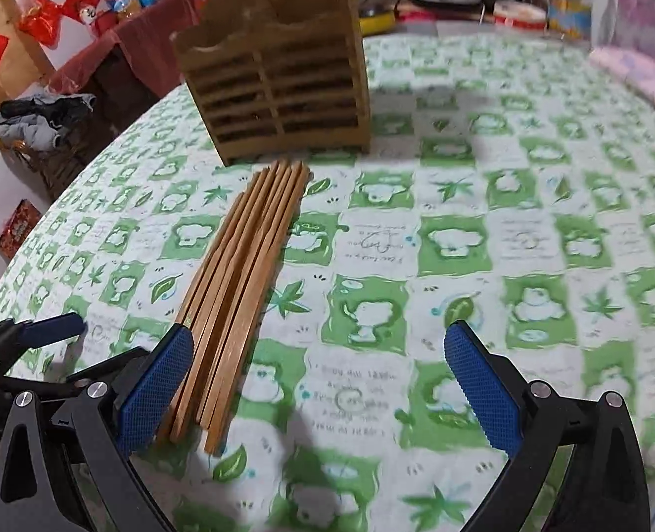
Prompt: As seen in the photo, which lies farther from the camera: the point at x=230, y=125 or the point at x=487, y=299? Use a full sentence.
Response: Between the point at x=230, y=125 and the point at x=487, y=299, the greater distance from the camera belongs to the point at x=230, y=125.

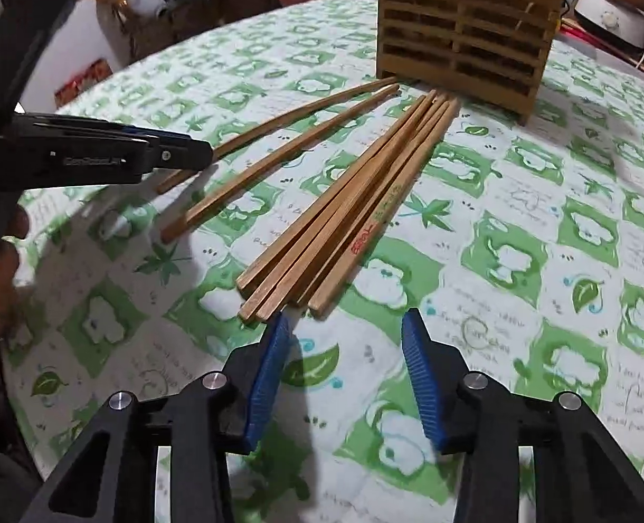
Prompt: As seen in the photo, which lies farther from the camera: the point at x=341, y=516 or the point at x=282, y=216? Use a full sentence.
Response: Between the point at x=341, y=516 and the point at x=282, y=216, the greater distance from the camera belongs to the point at x=282, y=216.

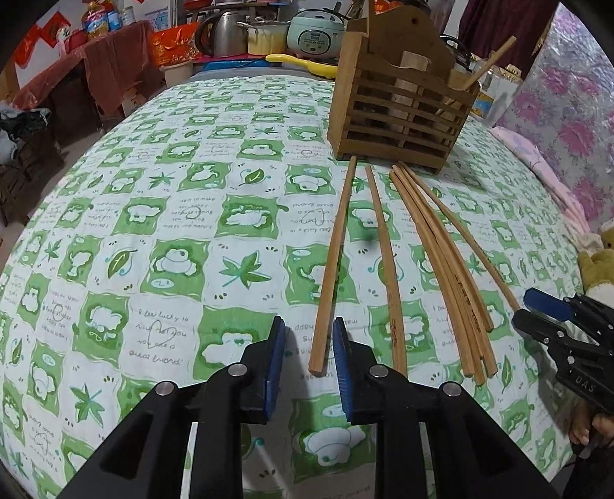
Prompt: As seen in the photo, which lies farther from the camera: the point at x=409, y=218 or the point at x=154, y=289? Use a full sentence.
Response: Between the point at x=409, y=218 and the point at x=154, y=289, the greater distance from the camera belongs to the point at x=409, y=218.

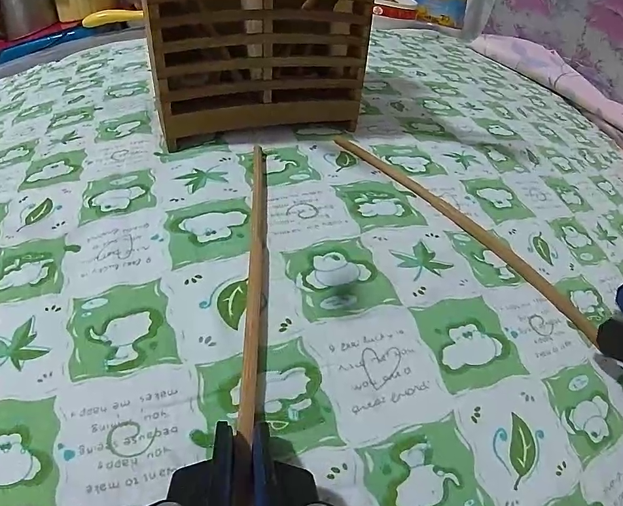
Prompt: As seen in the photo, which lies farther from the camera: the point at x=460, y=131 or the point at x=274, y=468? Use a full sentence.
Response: Between the point at x=460, y=131 and the point at x=274, y=468, the greater distance from the camera belongs to the point at x=460, y=131.

